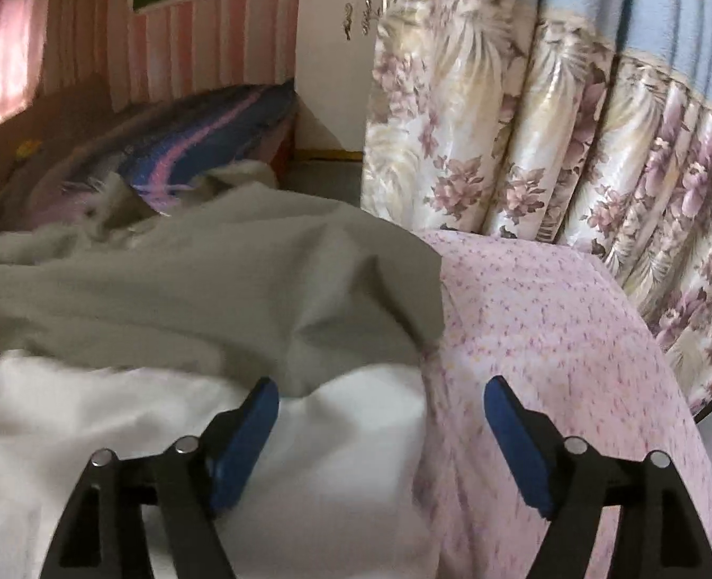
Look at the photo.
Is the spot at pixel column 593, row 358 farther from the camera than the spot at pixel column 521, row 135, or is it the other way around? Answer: I think the spot at pixel column 521, row 135.
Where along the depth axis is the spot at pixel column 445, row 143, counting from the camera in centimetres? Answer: About 26 cm.
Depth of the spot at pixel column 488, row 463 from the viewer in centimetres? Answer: I'd say 14 cm.
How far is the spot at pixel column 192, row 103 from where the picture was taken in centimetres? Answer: 191 cm or so.
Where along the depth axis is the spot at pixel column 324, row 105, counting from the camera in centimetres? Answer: 210 cm, roughly.
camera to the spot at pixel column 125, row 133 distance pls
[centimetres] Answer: It's about 142 cm away.
